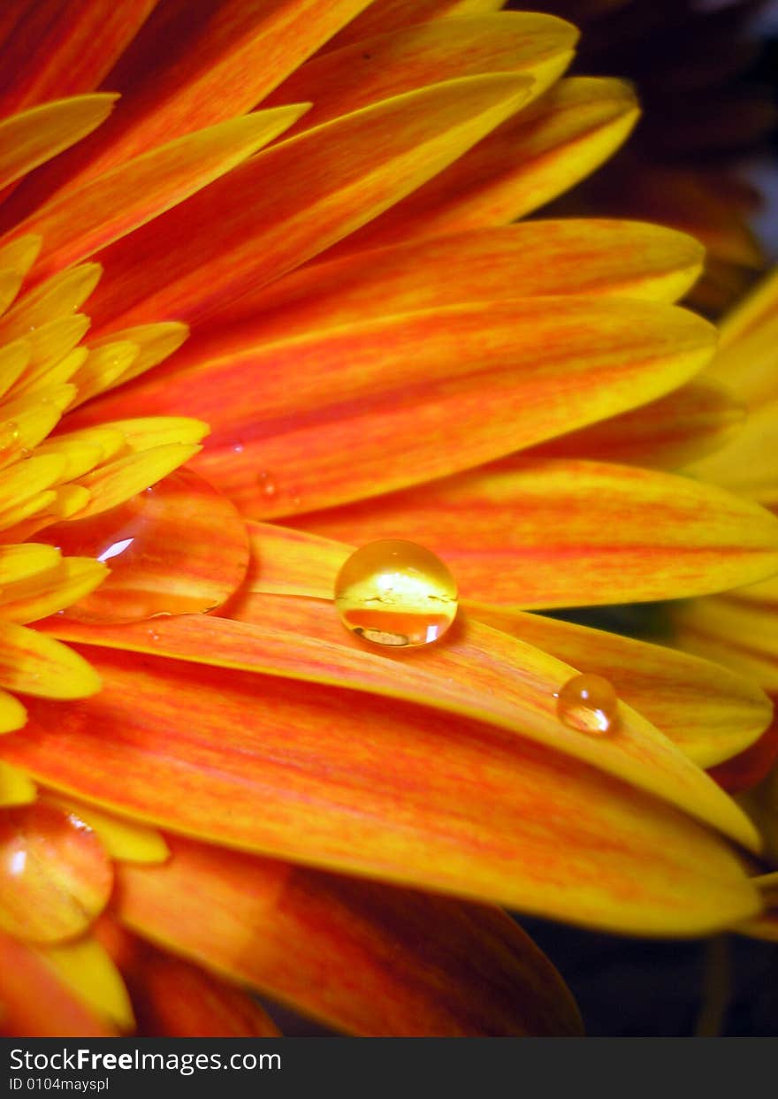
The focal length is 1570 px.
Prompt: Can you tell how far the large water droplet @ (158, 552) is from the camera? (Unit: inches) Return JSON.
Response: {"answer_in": 2.8}

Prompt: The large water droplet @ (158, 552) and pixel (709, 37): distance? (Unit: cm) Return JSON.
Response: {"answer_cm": 4.5}

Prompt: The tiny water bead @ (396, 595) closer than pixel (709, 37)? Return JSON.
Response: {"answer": true}

